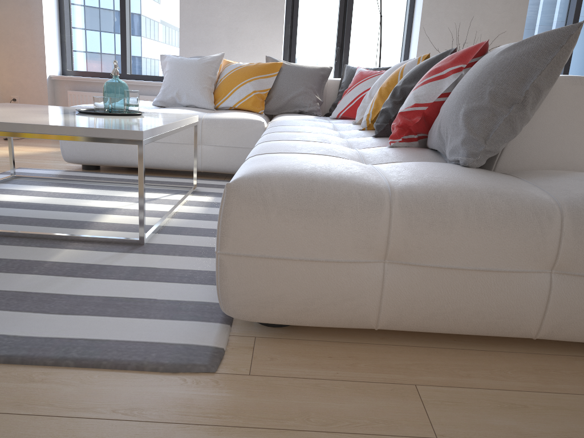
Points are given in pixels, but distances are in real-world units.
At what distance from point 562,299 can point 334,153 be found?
0.81 m

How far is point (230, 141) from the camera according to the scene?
3287 mm

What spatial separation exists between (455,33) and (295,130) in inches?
122

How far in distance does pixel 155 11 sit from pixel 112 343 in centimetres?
483

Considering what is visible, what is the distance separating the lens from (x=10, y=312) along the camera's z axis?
1333 mm

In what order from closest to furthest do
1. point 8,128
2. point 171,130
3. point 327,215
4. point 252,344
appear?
point 327,215, point 252,344, point 8,128, point 171,130

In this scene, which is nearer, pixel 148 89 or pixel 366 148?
pixel 366 148

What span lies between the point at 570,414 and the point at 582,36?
213 inches

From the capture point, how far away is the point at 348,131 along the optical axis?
2667 mm

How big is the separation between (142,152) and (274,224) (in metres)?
0.86

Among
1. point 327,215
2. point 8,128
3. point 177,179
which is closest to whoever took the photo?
point 327,215

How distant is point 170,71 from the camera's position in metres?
3.88

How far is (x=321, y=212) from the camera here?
1.19m

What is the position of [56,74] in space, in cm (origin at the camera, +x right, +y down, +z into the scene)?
(-241, -148, 517)

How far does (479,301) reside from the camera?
125 centimetres

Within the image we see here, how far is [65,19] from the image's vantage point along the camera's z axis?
518 cm

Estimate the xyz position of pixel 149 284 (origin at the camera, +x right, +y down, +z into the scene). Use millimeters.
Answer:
(-441, 204, 1568)

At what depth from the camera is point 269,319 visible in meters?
1.28

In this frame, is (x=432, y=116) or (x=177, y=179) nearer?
(x=432, y=116)

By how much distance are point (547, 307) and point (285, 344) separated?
0.66 metres

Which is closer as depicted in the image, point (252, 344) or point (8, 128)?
point (252, 344)

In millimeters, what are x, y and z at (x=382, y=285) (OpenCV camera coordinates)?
(223, 163, 1241)

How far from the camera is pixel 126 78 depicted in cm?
530
